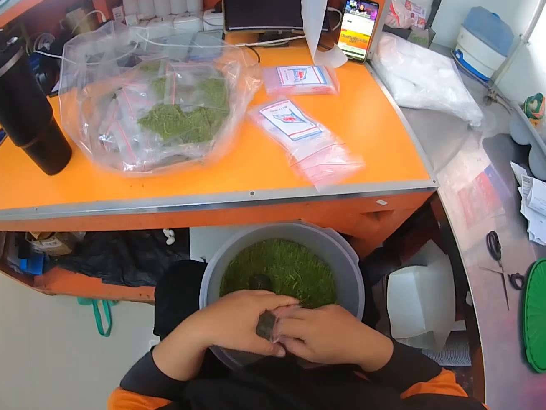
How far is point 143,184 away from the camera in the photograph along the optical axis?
0.320 m

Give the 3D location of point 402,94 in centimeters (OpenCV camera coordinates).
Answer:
(28.7, -23.9, 47.6)

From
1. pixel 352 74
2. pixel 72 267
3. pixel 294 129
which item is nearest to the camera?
pixel 294 129

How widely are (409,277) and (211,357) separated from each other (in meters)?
0.534

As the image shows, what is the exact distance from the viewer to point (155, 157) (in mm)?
280

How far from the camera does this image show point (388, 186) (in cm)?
35.2

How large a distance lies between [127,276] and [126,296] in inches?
3.40

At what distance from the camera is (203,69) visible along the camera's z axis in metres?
0.379

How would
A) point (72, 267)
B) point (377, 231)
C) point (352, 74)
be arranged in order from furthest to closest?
point (72, 267) > point (352, 74) > point (377, 231)

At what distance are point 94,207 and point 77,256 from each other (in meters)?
0.902

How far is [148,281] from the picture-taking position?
3.019ft

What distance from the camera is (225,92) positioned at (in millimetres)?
355

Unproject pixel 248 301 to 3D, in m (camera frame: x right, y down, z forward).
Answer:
(-0.028, 0.114, 0.289)

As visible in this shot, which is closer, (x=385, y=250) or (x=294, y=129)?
(x=294, y=129)

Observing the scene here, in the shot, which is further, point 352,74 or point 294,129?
point 352,74

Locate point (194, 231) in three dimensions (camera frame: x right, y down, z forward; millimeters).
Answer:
(-314, 109, 998)

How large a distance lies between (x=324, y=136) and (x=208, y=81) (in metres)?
0.195

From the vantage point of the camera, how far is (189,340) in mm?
259

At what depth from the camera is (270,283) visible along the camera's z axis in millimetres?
504

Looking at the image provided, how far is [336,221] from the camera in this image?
410 millimetres

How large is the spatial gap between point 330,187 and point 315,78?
227mm

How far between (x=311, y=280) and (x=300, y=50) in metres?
0.510

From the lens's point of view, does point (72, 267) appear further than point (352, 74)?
Yes
